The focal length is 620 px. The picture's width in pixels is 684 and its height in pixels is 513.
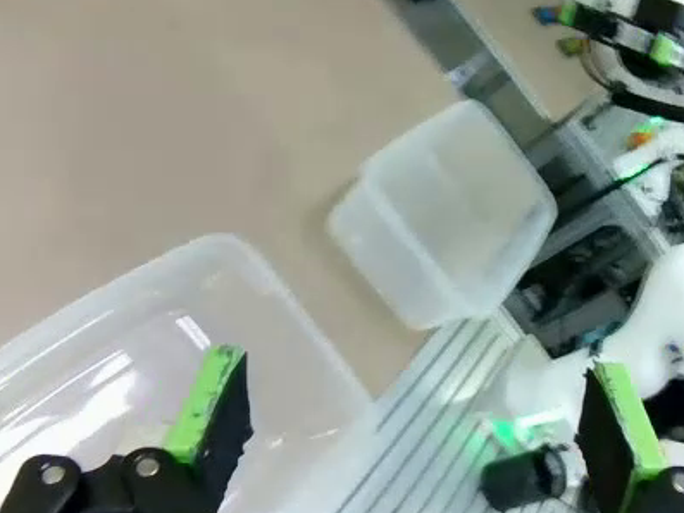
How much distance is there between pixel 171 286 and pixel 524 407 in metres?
0.633

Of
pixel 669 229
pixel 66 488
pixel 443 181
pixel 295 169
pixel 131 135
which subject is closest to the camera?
pixel 66 488

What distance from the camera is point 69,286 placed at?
0.486 meters

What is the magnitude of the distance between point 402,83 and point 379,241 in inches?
15.92

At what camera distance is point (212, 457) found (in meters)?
0.117

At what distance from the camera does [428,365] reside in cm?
91.5

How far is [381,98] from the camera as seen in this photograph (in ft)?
2.949

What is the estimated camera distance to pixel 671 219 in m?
1.856

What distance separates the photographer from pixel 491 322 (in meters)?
1.053

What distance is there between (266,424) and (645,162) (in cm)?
164.3

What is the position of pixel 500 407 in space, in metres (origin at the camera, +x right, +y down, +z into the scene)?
(0.249, 0.243, 0.956)

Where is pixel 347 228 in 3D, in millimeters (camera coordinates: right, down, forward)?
(5, -31, 685)

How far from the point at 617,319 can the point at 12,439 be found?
1.976 metres

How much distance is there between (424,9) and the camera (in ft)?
6.449

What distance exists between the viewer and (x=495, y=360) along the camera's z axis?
101.3 centimetres

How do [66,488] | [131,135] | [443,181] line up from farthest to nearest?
[443,181] > [131,135] > [66,488]

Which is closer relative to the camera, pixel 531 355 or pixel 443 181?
pixel 443 181

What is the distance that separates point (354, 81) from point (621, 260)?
173.0 cm

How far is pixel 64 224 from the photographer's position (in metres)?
0.507

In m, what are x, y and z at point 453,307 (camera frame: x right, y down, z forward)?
(0.116, 0.054, 0.642)

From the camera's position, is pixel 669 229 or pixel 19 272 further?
pixel 669 229

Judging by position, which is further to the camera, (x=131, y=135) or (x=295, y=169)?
(x=295, y=169)

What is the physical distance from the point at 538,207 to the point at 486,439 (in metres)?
0.362
